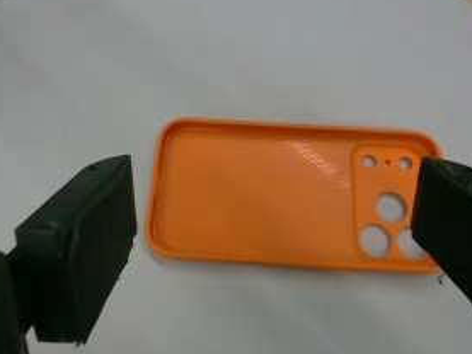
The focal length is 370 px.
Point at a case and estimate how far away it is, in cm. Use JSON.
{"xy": [282, 196], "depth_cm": 19.9}
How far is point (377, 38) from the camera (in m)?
0.240
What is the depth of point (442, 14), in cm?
24.9
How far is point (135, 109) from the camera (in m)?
0.215
